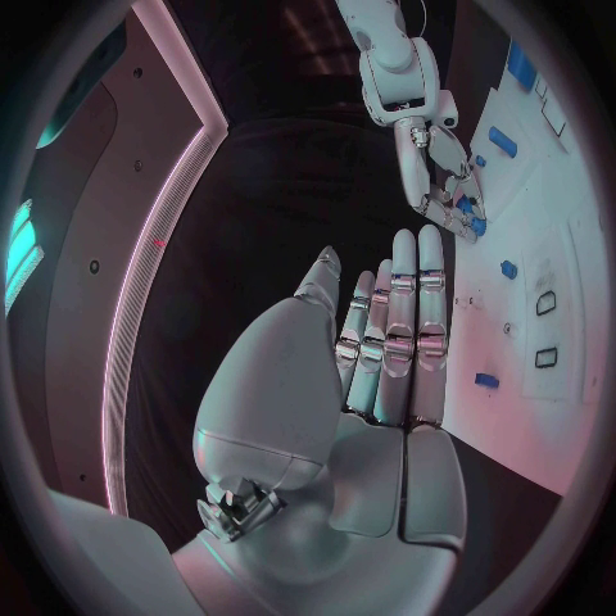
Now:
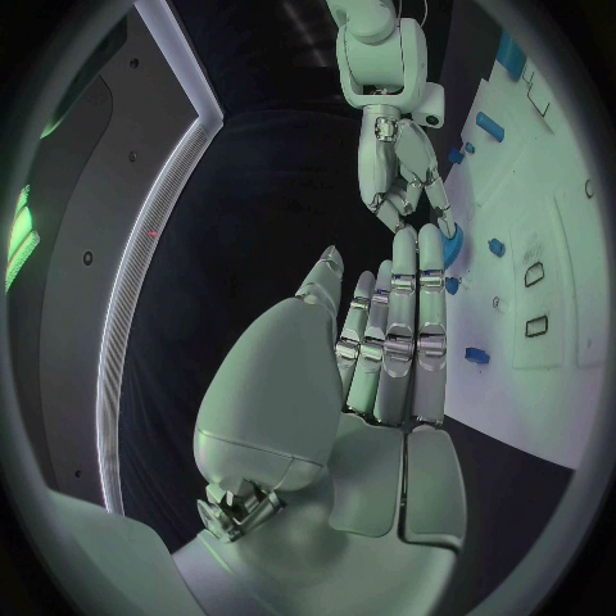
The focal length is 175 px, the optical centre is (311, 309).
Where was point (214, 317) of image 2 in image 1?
[220, 327]
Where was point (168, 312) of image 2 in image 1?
[174, 321]
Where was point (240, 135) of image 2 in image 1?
[245, 143]
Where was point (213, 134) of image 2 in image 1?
[218, 143]
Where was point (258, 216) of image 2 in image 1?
[264, 225]
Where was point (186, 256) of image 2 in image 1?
[192, 265]
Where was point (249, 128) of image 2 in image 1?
[254, 136]
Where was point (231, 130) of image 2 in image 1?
[236, 139]
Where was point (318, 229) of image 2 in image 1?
[324, 238]
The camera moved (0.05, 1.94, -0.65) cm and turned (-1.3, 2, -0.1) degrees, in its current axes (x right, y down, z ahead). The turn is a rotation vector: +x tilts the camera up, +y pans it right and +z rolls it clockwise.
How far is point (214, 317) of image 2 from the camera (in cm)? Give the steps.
Same point in image 1: (220, 327)
Lens distortion: too large to triangulate
Depth by eye ≈ 71.7 cm
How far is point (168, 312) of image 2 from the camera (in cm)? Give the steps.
Same point in image 1: (174, 321)
Lens distortion: too large to triangulate
Depth by eye ≈ 77.1 cm
